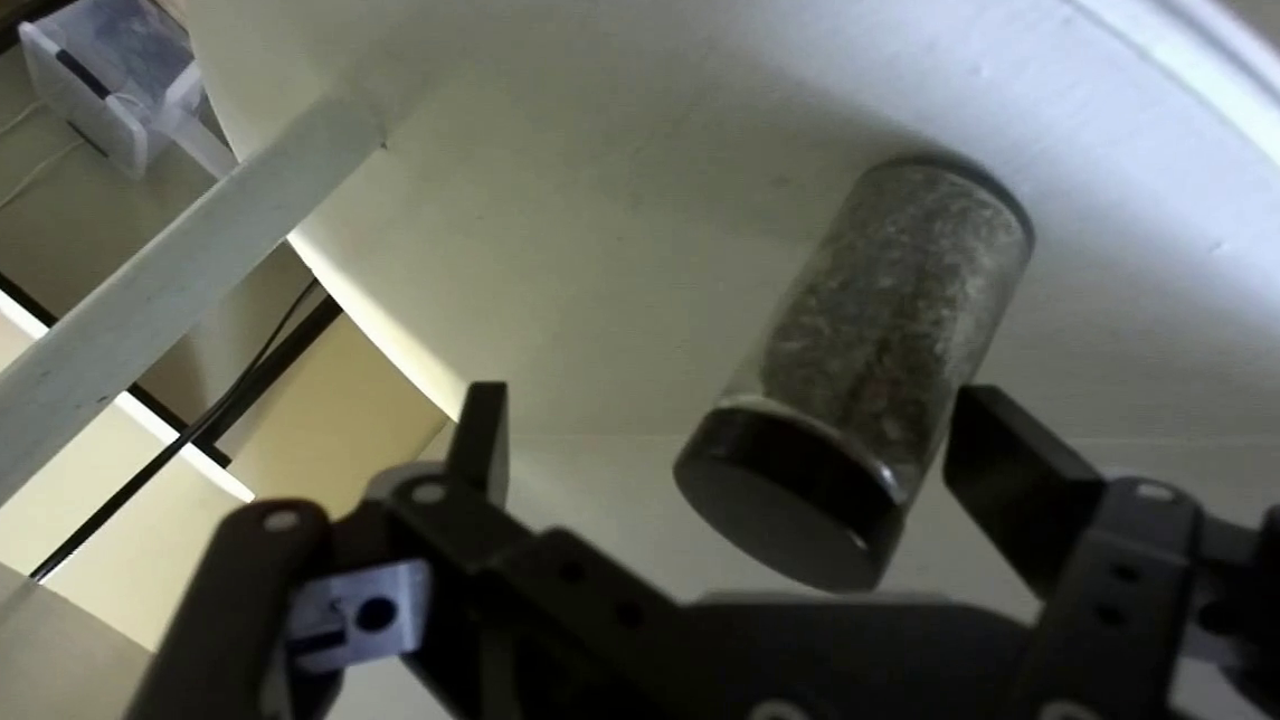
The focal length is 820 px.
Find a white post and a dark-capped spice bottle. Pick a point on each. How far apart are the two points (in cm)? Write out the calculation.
White post: pixel (130, 274), depth: about 29.5 cm
Dark-capped spice bottle: pixel (879, 312), depth: about 16.6 cm
Offset in the image plane: about 22.1 cm
Depth offset = 29.5 - 16.6 = 12.9 cm
Distance = sqrt(offset in the image plane^2 + depth offset^2) = sqrt(22.1^2 + 12.9^2) = 25.6 cm
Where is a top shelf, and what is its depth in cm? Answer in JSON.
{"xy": [566, 227], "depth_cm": 31.6}
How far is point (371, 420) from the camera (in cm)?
256.7
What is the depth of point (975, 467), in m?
0.15
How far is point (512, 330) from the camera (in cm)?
43.2
